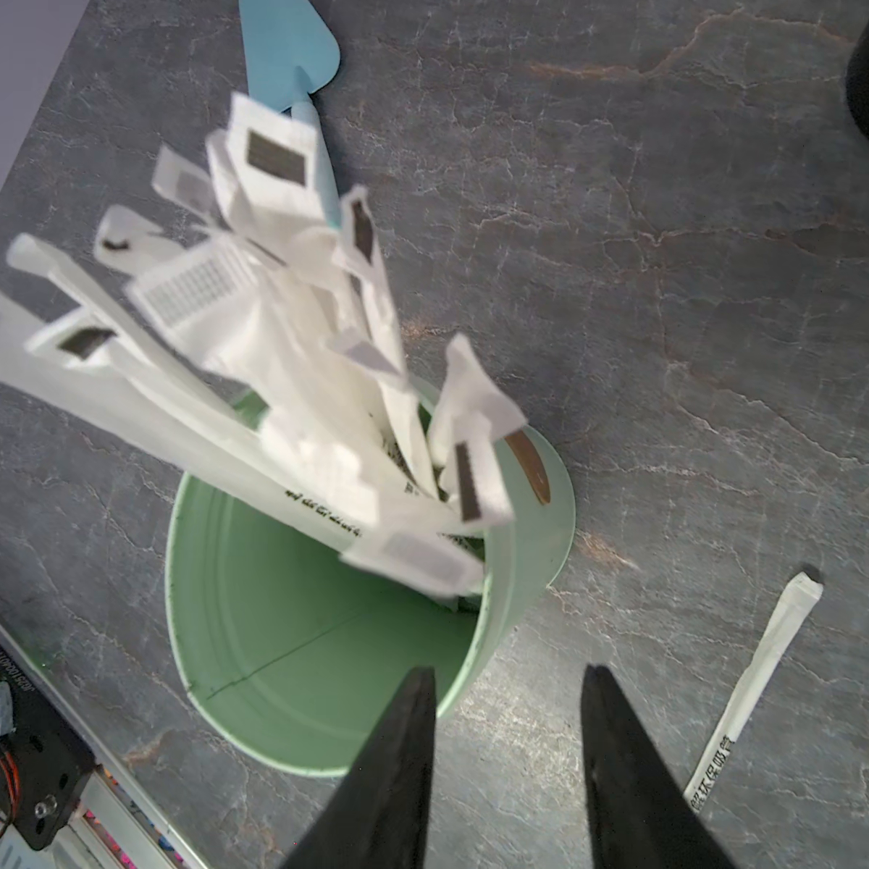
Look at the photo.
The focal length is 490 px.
Question: Along the gripper's forward direction, how far do the fingertips have left to the mint-green cup seen at (299,638)?
A: 6.5 cm B: 28.3 cm C: 58.9 cm D: 13.6 cm
Answer: A: 6.5 cm

Question: Tell me whether the mint-green cup seen at (299,638) is left or right of the end effector.
A: left B: right
Answer: A: left

